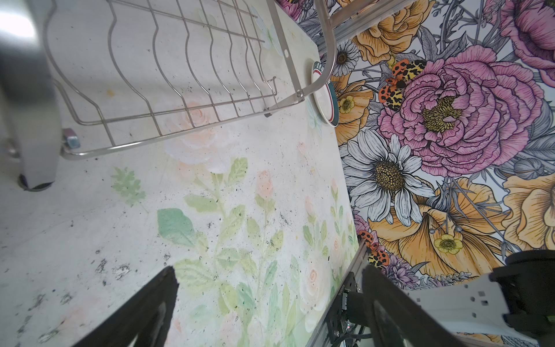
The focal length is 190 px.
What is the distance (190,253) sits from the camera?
21.6 centimetres

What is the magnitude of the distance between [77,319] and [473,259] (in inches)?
34.89

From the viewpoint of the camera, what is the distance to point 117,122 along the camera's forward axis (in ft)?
0.599

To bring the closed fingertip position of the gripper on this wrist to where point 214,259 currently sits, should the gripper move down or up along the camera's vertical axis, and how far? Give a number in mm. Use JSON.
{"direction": "down", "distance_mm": 53}

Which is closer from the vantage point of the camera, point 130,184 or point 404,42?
point 130,184

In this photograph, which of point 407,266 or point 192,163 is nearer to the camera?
point 192,163

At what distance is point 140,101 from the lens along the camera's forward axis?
7.92 inches

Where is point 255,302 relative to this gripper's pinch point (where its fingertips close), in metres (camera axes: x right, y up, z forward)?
(-0.022, -0.128, 0.181)

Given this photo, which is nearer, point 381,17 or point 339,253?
point 339,253

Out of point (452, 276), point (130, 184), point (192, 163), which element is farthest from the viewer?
point (452, 276)

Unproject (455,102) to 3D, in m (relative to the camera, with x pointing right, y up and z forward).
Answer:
(0.549, 0.181, 0.578)

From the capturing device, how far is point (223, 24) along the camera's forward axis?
0.322 m

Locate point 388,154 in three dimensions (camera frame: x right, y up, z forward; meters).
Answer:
(0.417, 0.045, 0.695)

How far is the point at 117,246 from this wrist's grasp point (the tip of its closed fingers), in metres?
0.152

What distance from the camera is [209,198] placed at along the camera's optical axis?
24.6 cm

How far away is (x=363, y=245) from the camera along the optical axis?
2.436ft

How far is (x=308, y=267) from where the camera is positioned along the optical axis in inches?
15.83

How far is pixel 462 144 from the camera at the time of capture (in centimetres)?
57.9

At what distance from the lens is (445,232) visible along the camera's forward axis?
620 millimetres

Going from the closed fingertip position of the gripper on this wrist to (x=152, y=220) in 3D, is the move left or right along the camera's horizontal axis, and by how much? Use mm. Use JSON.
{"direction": "left", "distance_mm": 118}

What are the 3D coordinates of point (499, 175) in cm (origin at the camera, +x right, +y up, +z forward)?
(63.4, -2.0, 54.2)

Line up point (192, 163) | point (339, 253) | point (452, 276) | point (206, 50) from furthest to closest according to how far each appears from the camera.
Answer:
point (452, 276), point (339, 253), point (206, 50), point (192, 163)

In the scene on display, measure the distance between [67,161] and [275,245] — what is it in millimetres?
276

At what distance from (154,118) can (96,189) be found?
0.275ft

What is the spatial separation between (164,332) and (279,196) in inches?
11.52

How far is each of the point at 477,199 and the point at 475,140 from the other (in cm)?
16.0

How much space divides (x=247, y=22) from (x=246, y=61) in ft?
0.298
